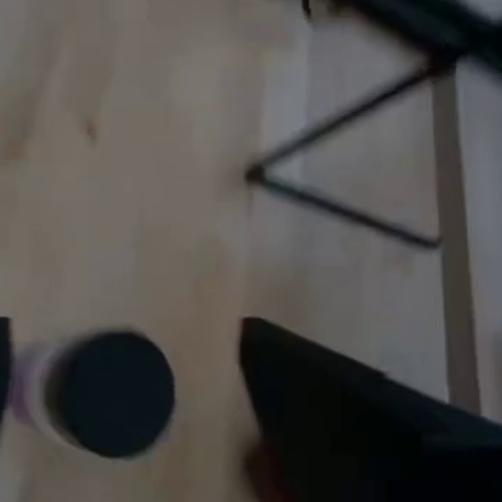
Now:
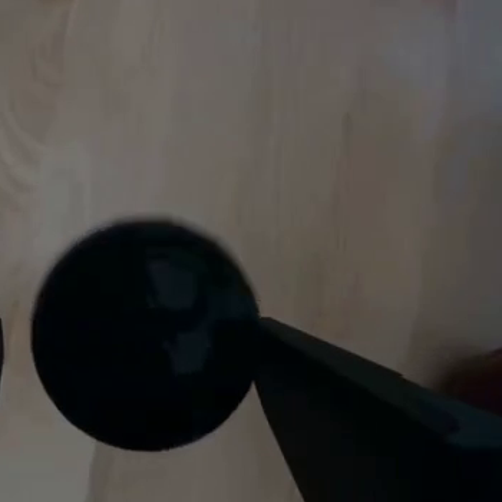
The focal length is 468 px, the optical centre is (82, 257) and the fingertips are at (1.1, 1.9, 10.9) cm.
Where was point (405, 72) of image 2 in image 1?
[224, 242]
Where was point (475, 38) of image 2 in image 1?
[261, 227]
